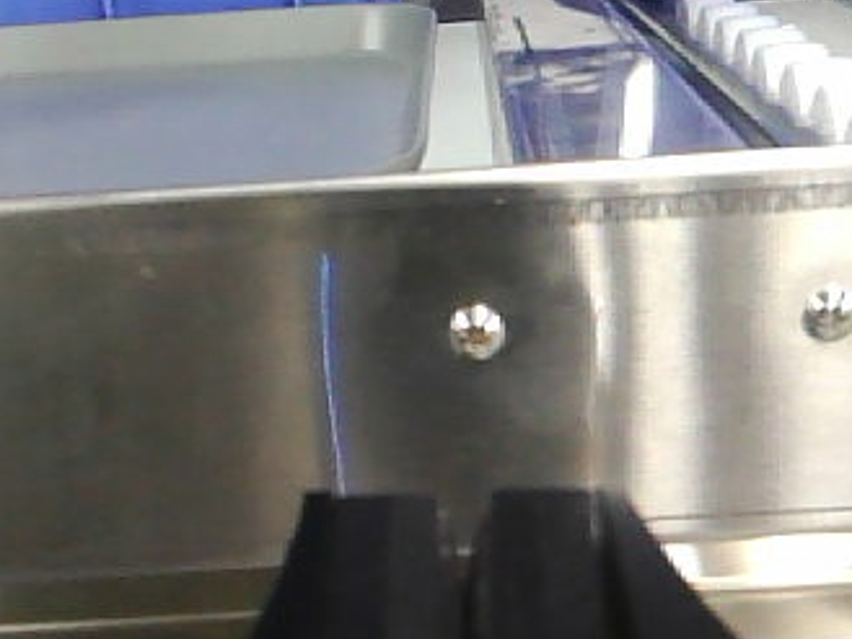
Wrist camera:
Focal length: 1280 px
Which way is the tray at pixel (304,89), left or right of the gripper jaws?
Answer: left
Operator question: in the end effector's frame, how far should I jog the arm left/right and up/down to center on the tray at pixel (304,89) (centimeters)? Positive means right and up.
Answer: [-4.3, -3.2]
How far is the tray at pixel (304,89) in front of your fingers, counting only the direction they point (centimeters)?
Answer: 29.1
